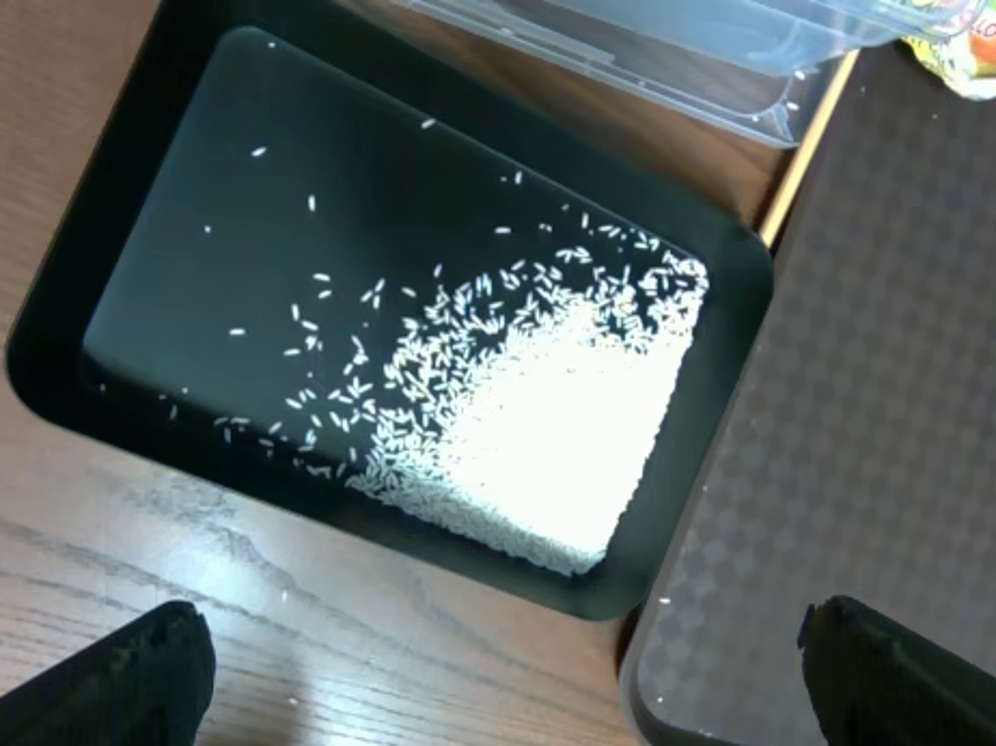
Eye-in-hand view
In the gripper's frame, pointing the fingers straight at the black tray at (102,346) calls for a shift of 16.8cm to the left and 4.0cm down.
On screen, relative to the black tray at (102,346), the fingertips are lower.
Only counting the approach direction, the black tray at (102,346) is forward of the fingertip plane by 19.9cm.
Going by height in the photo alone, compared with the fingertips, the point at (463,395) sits higher.
